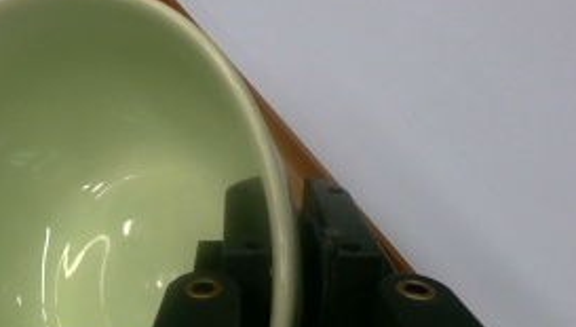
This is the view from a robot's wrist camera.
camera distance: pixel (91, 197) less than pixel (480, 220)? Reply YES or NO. YES
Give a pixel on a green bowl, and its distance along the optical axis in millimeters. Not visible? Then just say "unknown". (5, 220), 156 mm
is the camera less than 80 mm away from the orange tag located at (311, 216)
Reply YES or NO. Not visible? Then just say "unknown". unknown
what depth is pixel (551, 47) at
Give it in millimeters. Approx. 284 mm
